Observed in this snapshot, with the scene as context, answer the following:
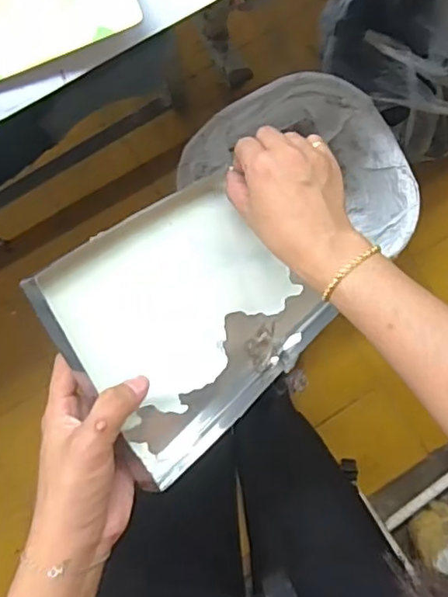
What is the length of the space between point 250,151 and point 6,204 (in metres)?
0.878

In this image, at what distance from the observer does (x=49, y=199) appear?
3.955ft

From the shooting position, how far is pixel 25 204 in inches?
46.74

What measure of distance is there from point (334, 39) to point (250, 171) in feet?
2.651

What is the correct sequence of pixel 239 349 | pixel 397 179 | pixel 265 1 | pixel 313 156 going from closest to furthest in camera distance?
pixel 313 156 → pixel 239 349 → pixel 397 179 → pixel 265 1

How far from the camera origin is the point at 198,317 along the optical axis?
457mm

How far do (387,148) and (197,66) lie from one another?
0.482m

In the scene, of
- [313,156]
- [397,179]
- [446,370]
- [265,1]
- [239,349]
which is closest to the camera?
[446,370]

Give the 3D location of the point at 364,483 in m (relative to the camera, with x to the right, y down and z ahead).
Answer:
(0.300, 0.387, 1.276)

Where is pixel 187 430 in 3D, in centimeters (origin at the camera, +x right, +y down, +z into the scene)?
(-2.6, 9.4, 43.3)

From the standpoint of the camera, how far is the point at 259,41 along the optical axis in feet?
3.854

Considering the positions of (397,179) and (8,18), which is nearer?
(8,18)

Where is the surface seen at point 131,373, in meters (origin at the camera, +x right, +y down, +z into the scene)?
(-0.063, 0.049, 0.402)

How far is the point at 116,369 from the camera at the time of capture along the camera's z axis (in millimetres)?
393

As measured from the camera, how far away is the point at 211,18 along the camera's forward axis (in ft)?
3.272

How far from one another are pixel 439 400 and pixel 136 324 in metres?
0.209

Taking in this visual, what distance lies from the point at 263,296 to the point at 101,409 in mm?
191

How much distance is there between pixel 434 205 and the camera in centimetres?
124.9

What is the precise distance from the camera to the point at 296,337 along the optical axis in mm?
514

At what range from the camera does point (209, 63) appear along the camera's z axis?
1138mm

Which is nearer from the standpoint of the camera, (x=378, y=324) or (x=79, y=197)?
(x=378, y=324)

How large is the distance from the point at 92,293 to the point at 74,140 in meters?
0.859

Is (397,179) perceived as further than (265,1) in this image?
No
